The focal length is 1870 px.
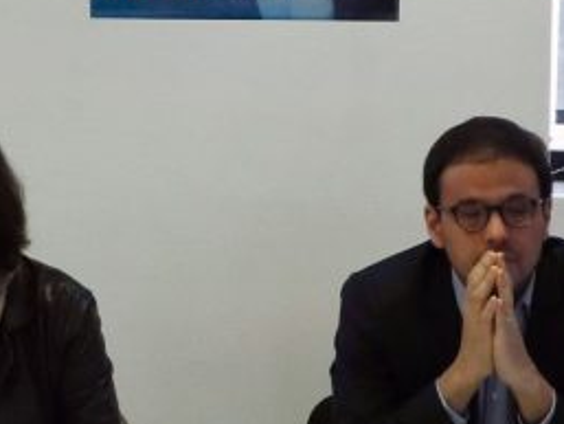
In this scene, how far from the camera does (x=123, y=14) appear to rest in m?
4.02

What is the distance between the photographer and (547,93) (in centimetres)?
392

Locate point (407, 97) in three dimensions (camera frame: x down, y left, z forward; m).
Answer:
(-0.24, -0.26, 3.94)

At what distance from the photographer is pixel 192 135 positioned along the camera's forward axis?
13.1 ft

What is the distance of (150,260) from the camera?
4031mm

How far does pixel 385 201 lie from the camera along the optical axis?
3963 millimetres

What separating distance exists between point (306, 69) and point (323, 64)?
4cm

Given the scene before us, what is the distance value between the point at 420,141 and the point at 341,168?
176 millimetres

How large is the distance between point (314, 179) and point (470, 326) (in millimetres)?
1123

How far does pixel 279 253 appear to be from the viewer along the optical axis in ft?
13.1

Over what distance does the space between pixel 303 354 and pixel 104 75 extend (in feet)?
2.36

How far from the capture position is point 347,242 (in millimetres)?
3973

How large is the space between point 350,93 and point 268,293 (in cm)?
46

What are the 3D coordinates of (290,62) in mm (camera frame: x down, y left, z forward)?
(-312, -20, 3968)

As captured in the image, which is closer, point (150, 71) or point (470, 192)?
point (470, 192)

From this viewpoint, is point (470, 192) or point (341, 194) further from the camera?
point (341, 194)

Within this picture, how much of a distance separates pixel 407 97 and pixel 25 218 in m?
0.96

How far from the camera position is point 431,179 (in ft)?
9.92

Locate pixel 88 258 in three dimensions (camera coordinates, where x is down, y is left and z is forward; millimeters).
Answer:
(99, 407, 4052)

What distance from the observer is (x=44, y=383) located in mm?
3226
